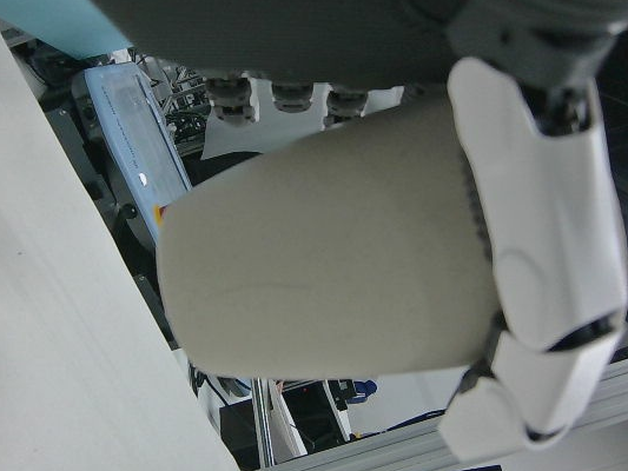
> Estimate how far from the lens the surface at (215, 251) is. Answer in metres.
0.122 metres
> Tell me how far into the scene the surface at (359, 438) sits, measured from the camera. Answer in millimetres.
656 millimetres
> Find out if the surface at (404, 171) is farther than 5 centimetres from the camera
yep
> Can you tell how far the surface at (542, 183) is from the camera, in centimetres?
7.4 centimetres
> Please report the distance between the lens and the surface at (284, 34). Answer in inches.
3.2 inches
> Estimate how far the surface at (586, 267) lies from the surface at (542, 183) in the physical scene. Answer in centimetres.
1.4 centimetres
